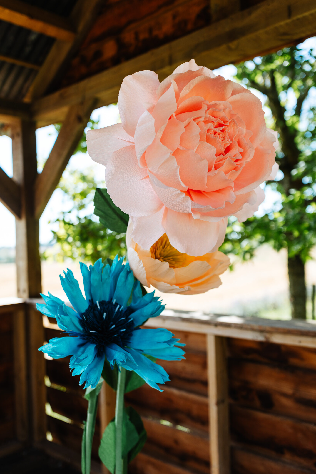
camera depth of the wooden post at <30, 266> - 353 centimetres
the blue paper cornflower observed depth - 131 centimetres
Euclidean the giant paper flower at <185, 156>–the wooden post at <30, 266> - 249 centimetres
